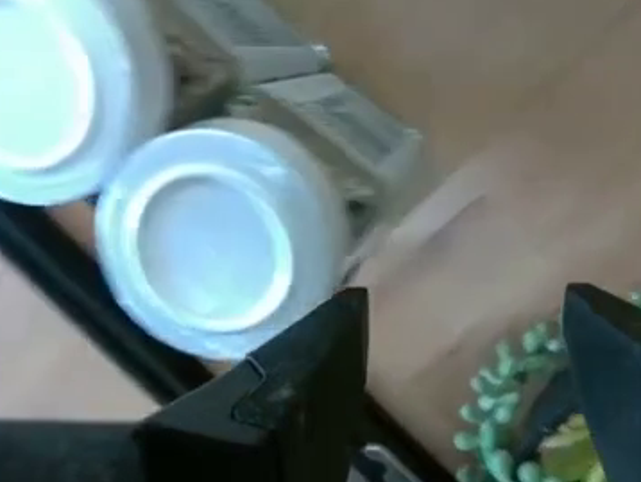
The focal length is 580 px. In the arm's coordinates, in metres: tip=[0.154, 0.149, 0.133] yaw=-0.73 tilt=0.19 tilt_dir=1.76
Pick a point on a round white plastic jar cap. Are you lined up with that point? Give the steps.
Round white plastic jar cap: pixel (34, 61)
Going straight down, the gripper lands at: (483, 178)
Error right in the image ≈ -0.072 m
Error up in the image ≈ 0.047 m
Image right, in the arm's axes = (cos(yaw), sin(yaw)) = (cos(-0.73), sin(-0.73)) = (0.745, -0.667)
Image up, in the arm's axes = (-sin(yaw), cos(yaw)) = (0.667, 0.745)
Move = error right × image right + error up × image up = -0.072 × (0.745, -0.667) + 0.047 × (0.667, 0.745) = (-0.022, 0.083) m
Target = tip + move = (0.154, 0.149) + (-0.022, 0.083) = (0.132, 0.232) m
Distance to move = √((-0.022)² + 0.083²) = 0.086 m
Lined up (within 0.02 m)? 0.086 ≥ 0.02, so no
